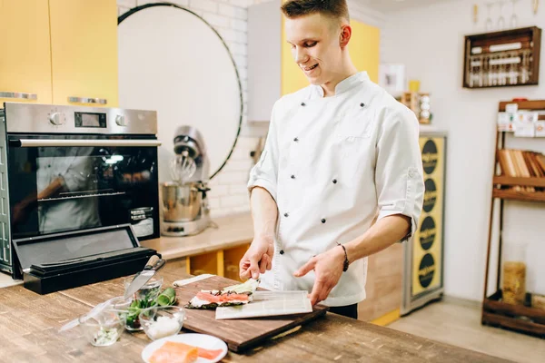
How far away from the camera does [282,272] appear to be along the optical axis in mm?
1759

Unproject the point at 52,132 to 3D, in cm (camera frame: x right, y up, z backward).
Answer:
(-93, 21, -204)

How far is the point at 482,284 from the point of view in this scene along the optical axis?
4309 mm

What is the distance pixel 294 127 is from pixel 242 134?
5.87 ft

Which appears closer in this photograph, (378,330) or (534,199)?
(378,330)

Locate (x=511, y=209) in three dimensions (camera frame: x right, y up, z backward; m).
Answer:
(2.01, -0.23, -4.09)

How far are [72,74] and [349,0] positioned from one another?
2.83 m

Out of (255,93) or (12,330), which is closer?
(12,330)

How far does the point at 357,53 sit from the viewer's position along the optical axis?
370 cm

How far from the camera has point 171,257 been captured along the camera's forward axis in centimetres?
231

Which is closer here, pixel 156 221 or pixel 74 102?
pixel 74 102

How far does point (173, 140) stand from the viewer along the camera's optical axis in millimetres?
3053

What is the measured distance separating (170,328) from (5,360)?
0.38 metres

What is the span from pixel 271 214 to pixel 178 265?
835 mm

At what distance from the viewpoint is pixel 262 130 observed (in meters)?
3.70

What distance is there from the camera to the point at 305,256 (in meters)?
1.70

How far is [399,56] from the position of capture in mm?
4730

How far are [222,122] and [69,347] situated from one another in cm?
234

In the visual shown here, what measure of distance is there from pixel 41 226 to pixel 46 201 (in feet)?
0.34

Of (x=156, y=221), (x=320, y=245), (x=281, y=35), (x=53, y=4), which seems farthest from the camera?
(x=281, y=35)

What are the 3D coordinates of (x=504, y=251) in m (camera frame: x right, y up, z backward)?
(1.92, -0.58, -4.03)

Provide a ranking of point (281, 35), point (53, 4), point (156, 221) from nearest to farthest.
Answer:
point (53, 4)
point (156, 221)
point (281, 35)

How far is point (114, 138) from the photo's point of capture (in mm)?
2303
